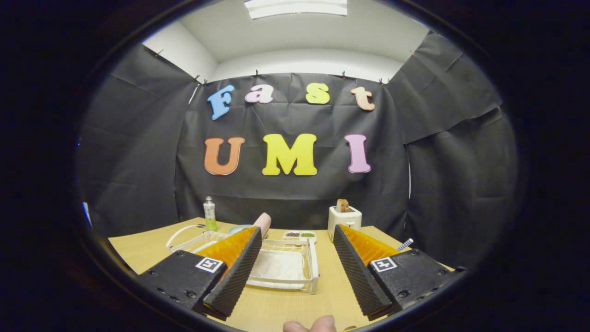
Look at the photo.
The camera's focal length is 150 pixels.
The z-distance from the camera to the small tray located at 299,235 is 639 millimeters.
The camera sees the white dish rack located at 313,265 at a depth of 245 millimeters.
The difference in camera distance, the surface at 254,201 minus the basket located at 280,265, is 523 millimeters.
